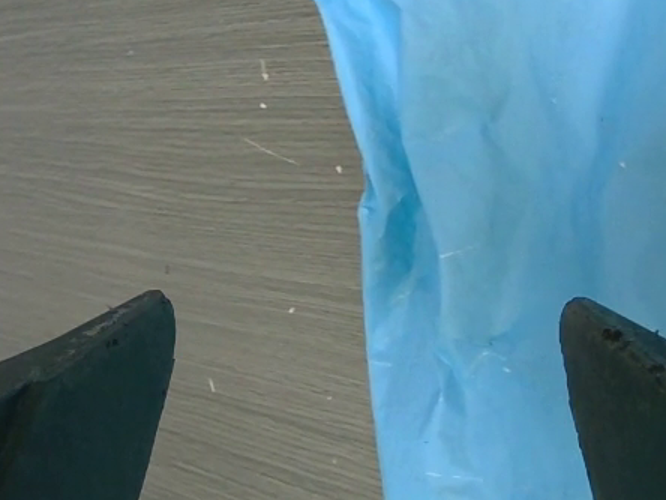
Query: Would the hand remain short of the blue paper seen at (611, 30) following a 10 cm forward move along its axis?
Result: no
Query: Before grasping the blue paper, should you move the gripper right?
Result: yes
